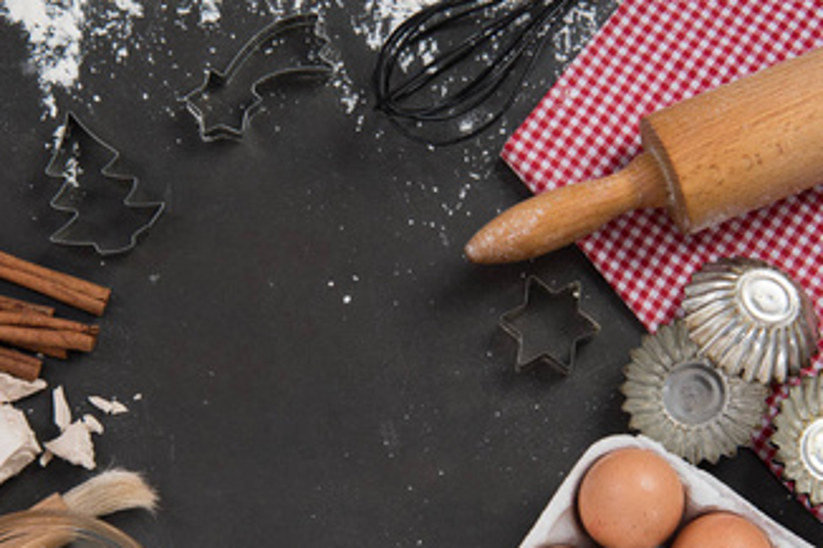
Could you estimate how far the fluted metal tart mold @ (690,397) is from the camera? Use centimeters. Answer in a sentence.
The camera is 79.8 cm from the fluted metal tart mold @ (690,397).
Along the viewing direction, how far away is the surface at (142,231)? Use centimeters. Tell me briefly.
Approximately 81.1 cm.
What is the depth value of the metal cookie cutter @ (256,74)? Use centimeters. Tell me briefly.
Maybe 82.6 cm.
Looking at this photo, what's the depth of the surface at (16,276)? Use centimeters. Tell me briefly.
Close to 80.9 cm.
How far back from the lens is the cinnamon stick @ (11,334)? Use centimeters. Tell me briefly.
80.2 cm from the camera.
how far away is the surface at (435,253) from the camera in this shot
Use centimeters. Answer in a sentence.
That's 81.8 cm.
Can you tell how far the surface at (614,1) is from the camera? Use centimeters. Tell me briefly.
81.8 cm, roughly.
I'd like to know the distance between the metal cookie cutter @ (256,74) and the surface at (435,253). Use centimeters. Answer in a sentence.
I'd say 11.7 cm.
